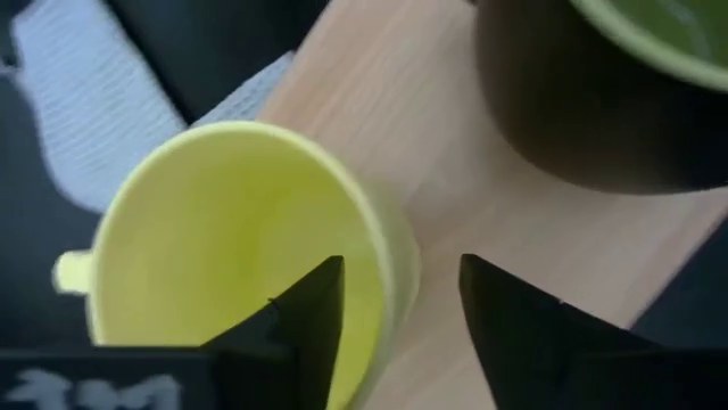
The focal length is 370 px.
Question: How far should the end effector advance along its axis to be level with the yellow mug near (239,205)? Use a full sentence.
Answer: To be level with the yellow mug near (239,205), the gripper must still advance 37 mm.

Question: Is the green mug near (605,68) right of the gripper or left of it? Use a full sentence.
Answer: To reach the green mug near (605,68), the hand has to go right.

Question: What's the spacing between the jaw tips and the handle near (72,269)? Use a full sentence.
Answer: The gap between the jaw tips and the handle near (72,269) is about 103 mm.

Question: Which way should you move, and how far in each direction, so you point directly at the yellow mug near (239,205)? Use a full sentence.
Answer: Along its own axes, the gripper should go toward the yellow mug near (239,205) by 59 mm left and 6 mm up.

